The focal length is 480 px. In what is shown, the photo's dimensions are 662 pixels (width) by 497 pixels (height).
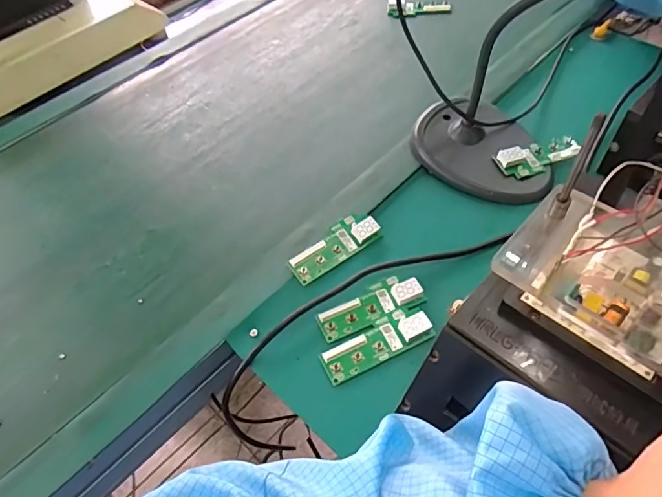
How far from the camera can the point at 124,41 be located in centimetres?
83.9

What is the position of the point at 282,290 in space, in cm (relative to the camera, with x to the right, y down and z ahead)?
(-4.6, 4.0, 46.0)

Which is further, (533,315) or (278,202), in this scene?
(278,202)

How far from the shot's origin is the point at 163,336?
44.4 centimetres

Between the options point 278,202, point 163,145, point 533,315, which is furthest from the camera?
point 163,145

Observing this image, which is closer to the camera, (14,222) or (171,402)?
(171,402)

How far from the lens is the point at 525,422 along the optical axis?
0.734 feet

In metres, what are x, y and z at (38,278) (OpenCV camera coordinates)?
(-0.301, 0.031, 0.498)

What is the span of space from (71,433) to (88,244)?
0.662 ft

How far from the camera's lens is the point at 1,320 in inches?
18.85

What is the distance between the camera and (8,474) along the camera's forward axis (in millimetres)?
379

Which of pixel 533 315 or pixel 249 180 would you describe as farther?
pixel 249 180

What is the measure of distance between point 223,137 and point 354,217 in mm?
235

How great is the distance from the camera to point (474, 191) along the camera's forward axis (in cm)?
52.6

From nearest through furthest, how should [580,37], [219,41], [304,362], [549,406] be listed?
[549,406] < [304,362] < [580,37] < [219,41]

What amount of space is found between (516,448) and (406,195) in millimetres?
347

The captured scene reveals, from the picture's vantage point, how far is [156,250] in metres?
0.51

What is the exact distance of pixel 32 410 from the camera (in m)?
0.41

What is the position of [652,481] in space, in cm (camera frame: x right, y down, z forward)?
(14.3, 10.3, 21.3)

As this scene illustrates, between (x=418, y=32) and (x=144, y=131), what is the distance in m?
0.43

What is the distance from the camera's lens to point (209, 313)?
1.485 feet

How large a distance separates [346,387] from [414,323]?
82 mm

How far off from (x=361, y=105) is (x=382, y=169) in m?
0.14
